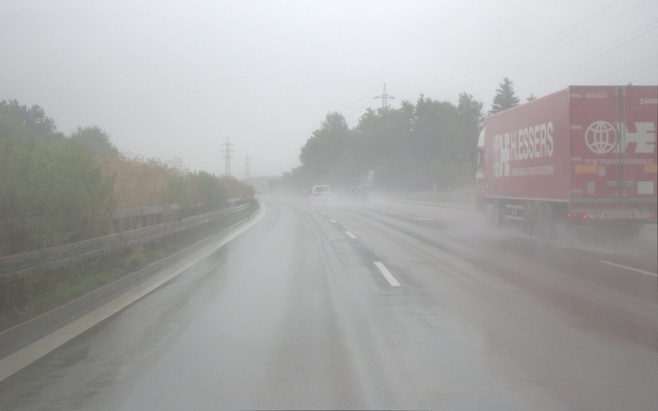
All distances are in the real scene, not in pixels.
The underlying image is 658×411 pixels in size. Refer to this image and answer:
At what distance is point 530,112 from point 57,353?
19.7 m

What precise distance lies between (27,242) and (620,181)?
58.3 ft

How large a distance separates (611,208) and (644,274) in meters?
1.75

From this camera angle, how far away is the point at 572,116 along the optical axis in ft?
93.8

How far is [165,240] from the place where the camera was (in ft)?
73.1

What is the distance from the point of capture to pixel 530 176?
28791mm

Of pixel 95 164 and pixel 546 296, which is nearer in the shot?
pixel 95 164

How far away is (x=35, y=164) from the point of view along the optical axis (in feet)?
47.1

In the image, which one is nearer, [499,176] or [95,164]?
[95,164]

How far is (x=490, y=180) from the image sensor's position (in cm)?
2891

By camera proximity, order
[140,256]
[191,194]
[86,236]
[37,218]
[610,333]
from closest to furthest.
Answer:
[37,218] < [86,236] < [140,256] < [610,333] < [191,194]

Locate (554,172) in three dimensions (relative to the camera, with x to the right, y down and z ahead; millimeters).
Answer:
(5551, -700, 28663)

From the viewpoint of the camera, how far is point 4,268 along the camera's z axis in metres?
13.7

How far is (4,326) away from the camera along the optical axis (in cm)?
1213

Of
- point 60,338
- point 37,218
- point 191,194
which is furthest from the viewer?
point 191,194

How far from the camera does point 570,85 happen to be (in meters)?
28.5

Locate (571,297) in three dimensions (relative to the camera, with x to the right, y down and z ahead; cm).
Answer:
(592, 231, 2847)

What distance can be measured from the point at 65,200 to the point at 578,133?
16696 millimetres

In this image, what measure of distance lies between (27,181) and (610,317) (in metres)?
17.8

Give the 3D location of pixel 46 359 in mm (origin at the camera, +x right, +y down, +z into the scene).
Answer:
(-2517, 1409, 10553)

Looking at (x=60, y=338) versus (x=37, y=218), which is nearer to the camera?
(x=60, y=338)

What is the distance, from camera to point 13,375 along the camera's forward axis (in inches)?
381

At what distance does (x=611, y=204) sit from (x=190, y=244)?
10.3 meters
